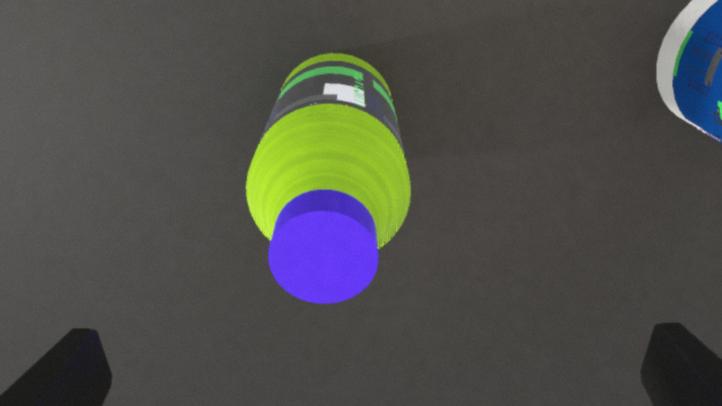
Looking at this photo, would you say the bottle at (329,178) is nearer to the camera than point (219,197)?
yes
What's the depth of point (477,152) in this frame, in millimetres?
278 mm
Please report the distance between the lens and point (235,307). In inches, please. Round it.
13 in
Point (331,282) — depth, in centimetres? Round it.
16 cm
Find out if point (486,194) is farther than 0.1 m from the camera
yes
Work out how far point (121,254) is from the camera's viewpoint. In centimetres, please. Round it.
30 cm
